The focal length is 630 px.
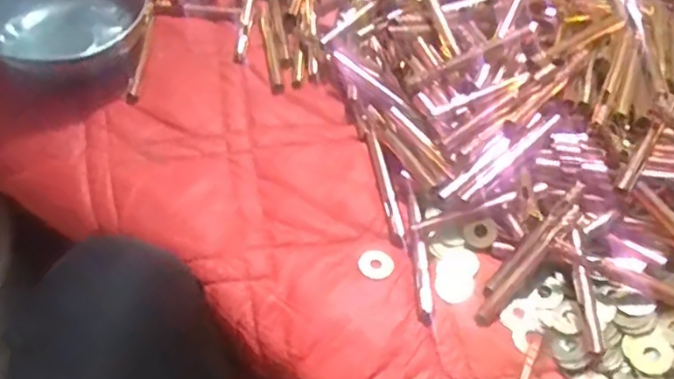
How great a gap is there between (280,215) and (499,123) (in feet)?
0.518

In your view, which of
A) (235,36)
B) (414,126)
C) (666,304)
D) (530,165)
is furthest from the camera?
(235,36)

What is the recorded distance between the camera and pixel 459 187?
0.399m

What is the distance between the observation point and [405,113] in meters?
0.459

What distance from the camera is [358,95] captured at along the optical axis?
0.473 m

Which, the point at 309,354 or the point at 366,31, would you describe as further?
the point at 366,31

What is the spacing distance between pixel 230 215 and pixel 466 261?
161mm

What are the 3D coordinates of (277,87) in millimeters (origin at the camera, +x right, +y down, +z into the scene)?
(-47, -80, 494)

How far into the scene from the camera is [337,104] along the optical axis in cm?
48.8

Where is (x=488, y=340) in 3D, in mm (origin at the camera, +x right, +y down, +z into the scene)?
(93, 92, 386)

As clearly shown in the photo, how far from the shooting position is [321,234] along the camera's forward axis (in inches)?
16.74

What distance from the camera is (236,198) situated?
0.441 metres

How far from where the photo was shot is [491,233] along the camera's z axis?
0.414 m

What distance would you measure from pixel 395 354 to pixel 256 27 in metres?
0.293

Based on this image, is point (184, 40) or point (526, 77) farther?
point (184, 40)

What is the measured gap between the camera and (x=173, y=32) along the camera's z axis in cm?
52.5

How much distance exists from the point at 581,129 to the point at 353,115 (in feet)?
0.523

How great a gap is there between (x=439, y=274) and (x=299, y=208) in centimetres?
10.6

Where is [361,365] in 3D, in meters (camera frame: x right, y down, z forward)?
(0.014, 0.104, 0.371)

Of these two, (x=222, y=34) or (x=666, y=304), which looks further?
(x=222, y=34)

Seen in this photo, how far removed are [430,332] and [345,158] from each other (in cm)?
14.5

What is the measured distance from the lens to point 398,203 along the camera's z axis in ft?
1.419

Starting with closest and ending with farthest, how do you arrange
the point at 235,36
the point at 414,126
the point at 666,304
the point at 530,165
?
the point at 666,304
the point at 530,165
the point at 414,126
the point at 235,36
